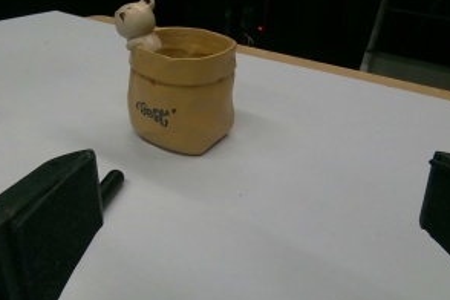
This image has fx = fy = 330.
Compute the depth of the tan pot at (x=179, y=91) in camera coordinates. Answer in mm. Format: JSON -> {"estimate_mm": 223}
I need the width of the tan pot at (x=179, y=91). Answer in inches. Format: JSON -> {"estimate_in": 3.0}
